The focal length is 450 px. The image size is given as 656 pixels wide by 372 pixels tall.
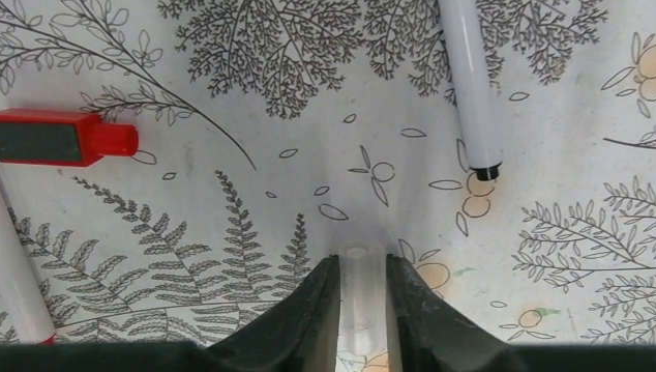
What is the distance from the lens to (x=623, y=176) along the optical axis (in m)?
0.135

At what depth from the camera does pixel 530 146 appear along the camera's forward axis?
0.133 meters

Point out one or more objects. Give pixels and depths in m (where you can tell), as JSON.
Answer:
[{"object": "red pen cap", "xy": [61, 136], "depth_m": 0.126}, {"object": "short clear tube cap", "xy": [362, 287]}]

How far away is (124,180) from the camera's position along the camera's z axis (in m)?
0.142

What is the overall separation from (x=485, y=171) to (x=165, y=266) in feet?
0.355

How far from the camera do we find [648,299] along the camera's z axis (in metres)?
0.150

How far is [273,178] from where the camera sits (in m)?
0.140

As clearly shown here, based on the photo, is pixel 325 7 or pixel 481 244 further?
pixel 481 244

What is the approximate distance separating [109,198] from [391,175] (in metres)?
0.088

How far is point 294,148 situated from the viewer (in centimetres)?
13.6

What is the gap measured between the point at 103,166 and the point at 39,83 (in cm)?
2.7

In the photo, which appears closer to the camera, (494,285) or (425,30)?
(425,30)

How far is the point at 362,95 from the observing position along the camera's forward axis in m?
0.130

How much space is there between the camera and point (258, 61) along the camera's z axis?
0.128 m

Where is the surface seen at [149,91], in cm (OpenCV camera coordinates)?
(-5.0, -2.6, 13.3)

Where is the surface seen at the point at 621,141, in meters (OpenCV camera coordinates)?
(0.092, -0.014, 0.131)

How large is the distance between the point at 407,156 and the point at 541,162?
1.68 inches

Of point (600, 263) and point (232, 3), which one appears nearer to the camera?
point (232, 3)
